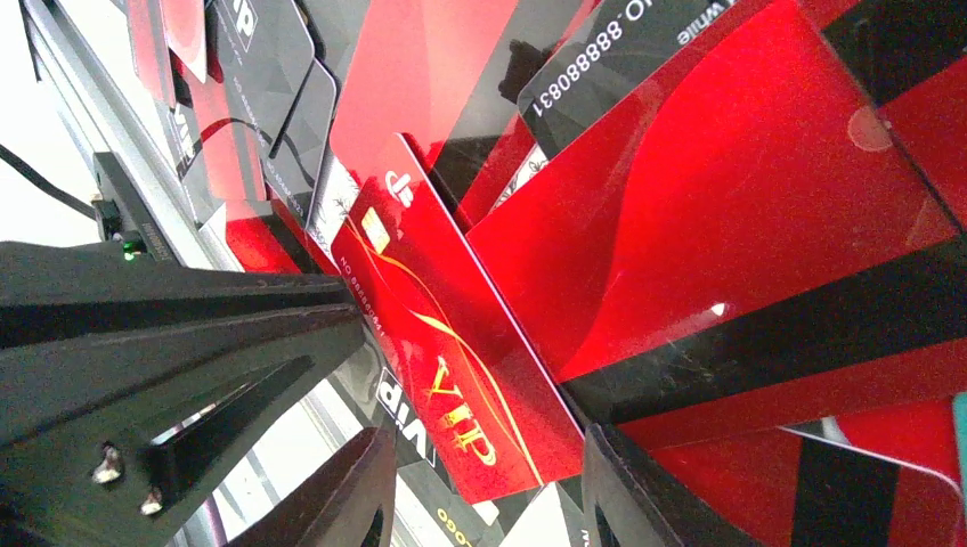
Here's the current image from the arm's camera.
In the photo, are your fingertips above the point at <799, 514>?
yes
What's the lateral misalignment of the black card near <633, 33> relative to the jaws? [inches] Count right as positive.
+0.8
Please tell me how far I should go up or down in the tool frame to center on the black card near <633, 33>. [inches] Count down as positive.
-2.9
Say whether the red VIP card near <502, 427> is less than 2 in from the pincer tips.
yes
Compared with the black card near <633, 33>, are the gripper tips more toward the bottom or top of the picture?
bottom
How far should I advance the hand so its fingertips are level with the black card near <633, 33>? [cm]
0.9
